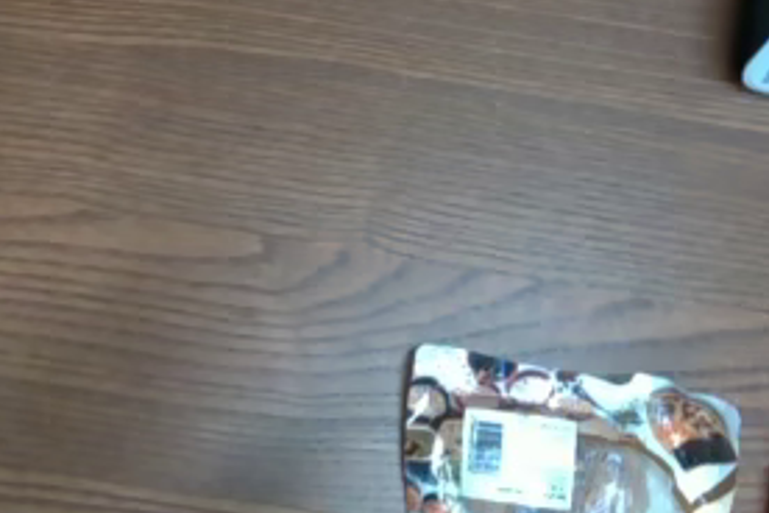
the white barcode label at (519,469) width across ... 4.7 centimeters.
